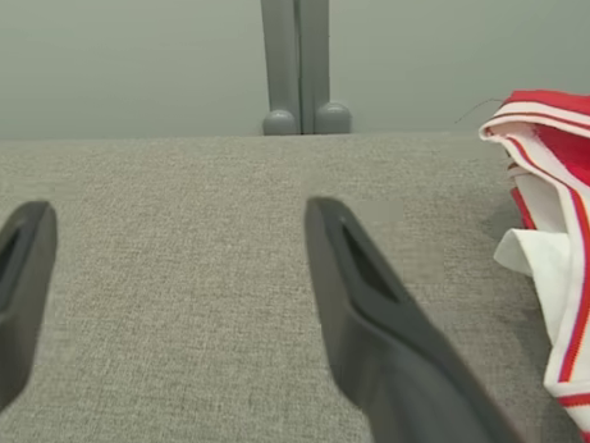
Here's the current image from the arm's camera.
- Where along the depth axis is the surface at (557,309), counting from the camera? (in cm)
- Looks like 23.9 cm.
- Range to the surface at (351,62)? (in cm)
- I'd say 65.0 cm.
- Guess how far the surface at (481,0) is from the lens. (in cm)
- Close to 61.7 cm.
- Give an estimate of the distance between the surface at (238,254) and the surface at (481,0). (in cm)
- Straight line: 42.8 cm.
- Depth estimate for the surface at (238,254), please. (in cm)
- Close to 31.0 cm.
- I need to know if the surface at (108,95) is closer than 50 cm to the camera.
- no
